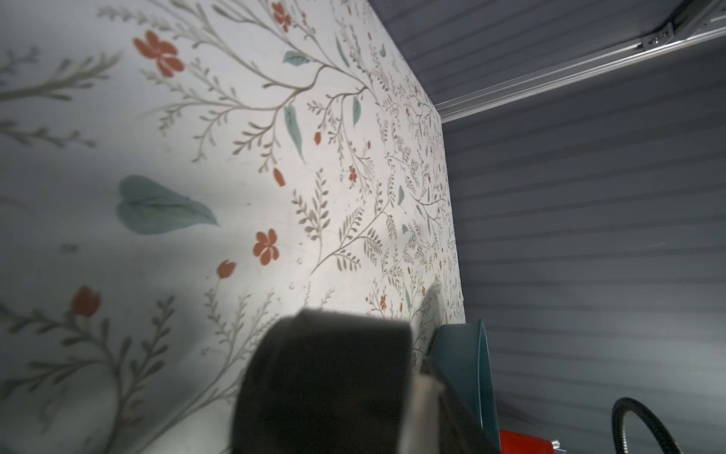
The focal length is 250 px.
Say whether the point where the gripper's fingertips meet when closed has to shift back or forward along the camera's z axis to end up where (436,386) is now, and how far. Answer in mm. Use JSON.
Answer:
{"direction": "back", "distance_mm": 18}

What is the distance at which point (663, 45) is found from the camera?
0.51 meters

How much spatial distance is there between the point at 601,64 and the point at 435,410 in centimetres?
79.0

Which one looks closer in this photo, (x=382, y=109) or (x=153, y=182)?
(x=153, y=182)

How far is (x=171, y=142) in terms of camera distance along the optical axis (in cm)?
9.4

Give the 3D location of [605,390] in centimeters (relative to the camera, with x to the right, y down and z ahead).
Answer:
(56.4, 35.7, 59.2)

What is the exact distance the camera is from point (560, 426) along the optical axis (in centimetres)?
63.7

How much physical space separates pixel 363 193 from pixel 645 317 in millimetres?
727

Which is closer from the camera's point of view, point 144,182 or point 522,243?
point 144,182

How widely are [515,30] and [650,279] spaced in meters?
0.56

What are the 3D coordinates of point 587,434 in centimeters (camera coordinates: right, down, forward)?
(53.9, 46.8, 61.3)

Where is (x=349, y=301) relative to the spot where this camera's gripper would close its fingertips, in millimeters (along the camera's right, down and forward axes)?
(-9, 1, 96)

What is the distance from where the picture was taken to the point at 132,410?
77 mm

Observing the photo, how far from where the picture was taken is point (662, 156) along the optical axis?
0.53 metres

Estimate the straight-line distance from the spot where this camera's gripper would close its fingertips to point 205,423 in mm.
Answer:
61

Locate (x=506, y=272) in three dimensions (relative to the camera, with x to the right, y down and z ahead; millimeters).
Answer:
(378, 113, 675)

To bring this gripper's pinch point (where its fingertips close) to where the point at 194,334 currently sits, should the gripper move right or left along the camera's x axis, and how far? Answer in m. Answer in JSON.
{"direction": "left", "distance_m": 0.062}

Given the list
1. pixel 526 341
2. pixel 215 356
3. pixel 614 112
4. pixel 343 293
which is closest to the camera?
pixel 215 356

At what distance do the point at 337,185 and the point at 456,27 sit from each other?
39.6 cm

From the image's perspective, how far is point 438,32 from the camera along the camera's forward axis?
424mm

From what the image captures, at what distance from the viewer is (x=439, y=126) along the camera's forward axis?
2.069 ft

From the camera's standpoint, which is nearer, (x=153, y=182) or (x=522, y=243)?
(x=153, y=182)

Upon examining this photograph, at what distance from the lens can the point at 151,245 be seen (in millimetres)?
86

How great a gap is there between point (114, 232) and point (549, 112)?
79.4 centimetres

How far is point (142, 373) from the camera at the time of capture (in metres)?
0.08

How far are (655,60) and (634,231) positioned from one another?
0.33m

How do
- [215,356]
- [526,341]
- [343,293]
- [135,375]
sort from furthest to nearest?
[526,341]
[343,293]
[215,356]
[135,375]
